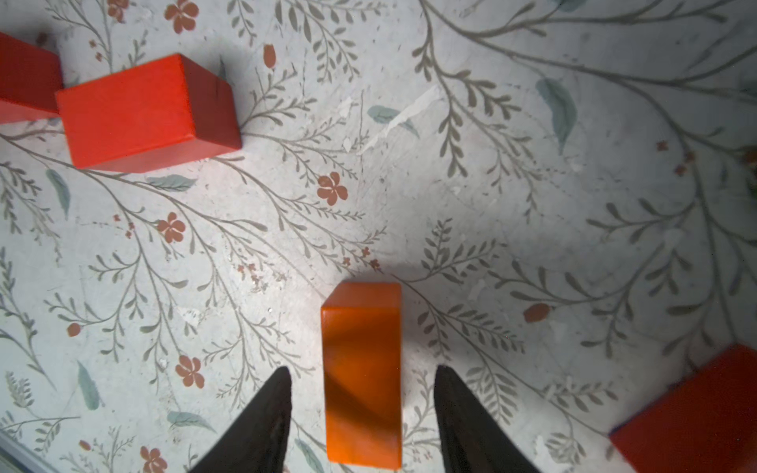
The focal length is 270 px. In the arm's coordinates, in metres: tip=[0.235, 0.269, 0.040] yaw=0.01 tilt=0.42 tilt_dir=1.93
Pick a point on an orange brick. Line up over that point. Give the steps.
Orange brick: at (363, 373)
Spot straight below the gripper: (369, 378)
Offset right in the picture ≈ -0.002 m
Offset up in the picture ≈ 0.001 m
Picture right, in the arm's axes = (cos(yaw), sin(yaw)) = (cos(0.01), sin(0.01)) = (1.000, 0.010)
Picture up, in the arm's axes = (-sin(yaw), cos(yaw)) = (-0.010, 1.000)
Move = offset right × picture right + offset up × picture up = -0.002 × (1.000, 0.010) + 0.001 × (-0.010, 1.000) = (-0.002, 0.001) m
Goal = tip + move = (0.235, 0.269) + (-0.002, 0.001) = (0.233, 0.270) m
Distance to move = √((-0.002)² + 0.001²) = 0.002 m
Lined up to begin with (within 0.02 m)? 0.002 < 0.02, so yes
